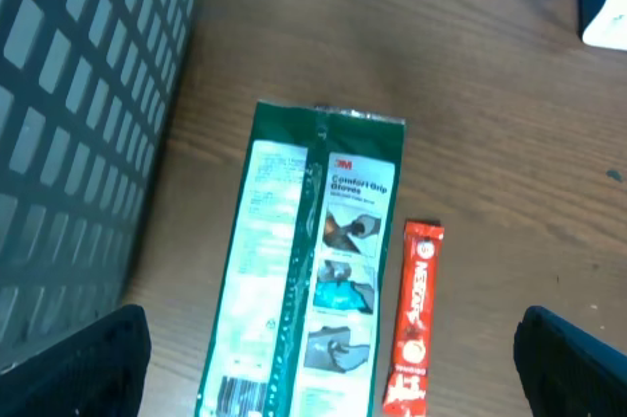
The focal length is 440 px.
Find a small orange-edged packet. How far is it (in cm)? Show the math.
Location: (423, 274)
Opposite edges: (397, 317), (431, 321)
Apparent span = sqrt((431 - 397)**2 + (321 - 317)**2) = 34 px
Real span ~ 2.9 cm
Distance from the camera = focal length * real span / apparent span = 440 * 2.9 / 34 = 37.5 cm
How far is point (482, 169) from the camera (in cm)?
40.5
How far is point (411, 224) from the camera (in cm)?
38.4
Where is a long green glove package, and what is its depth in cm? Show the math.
Location: (292, 355)
Opposite edges: (227, 258), (382, 276)
Apparent span = sqrt((382 - 227)**2 + (276 - 258)**2) = 156 px
Real span ~ 13.1 cm
Distance from the camera = focal length * real span / apparent span = 440 * 13.1 / 156 = 36.9 cm
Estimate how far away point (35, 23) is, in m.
0.16
